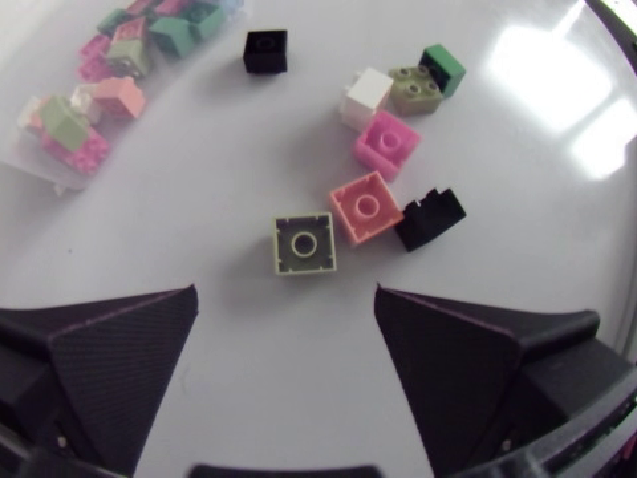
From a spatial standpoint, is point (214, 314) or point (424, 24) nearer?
point (214, 314)

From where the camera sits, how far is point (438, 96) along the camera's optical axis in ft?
0.606

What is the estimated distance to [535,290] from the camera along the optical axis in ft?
0.590

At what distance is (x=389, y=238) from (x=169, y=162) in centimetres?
15.8

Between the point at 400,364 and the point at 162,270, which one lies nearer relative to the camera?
the point at 400,364

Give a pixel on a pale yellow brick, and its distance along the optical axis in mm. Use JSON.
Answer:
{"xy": [305, 246], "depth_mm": 163}

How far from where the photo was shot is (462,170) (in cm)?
19.5

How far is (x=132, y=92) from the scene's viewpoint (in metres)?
0.170

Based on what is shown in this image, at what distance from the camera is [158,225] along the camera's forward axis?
0.587 feet

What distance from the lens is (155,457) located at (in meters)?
0.146

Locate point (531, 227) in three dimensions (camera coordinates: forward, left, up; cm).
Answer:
(18.9, -16.4, 0.5)

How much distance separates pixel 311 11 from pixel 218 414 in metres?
0.334

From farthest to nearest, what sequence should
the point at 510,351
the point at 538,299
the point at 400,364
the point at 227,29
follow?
1. the point at 227,29
2. the point at 538,299
3. the point at 400,364
4. the point at 510,351

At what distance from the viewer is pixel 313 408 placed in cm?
16.1

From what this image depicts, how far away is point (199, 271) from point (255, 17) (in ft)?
0.757

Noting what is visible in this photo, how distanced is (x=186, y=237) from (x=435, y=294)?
0.162 metres

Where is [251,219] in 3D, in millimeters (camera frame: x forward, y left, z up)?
(182, 41, 12)

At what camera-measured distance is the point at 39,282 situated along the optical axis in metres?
0.165
